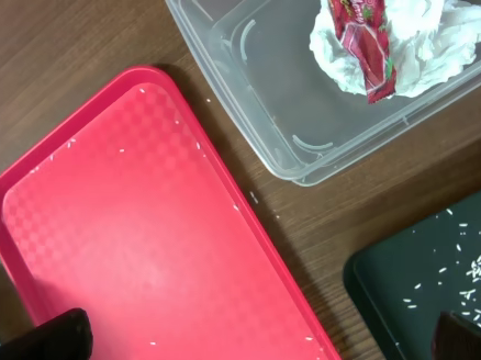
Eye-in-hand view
Operator: In gripper-forward terms, how far away is the red wrapper from the tips, in cm?
Robot: Roughly 25.7 cm
Operator: How much lateral travel brings the tool tip in line with the red wrapper, in cm?
Robot: Right by 7.9 cm
Operator: vertical offset of the red wrapper from the tool axis in the end effector's frame, in cm?
Robot: Up by 7.7 cm
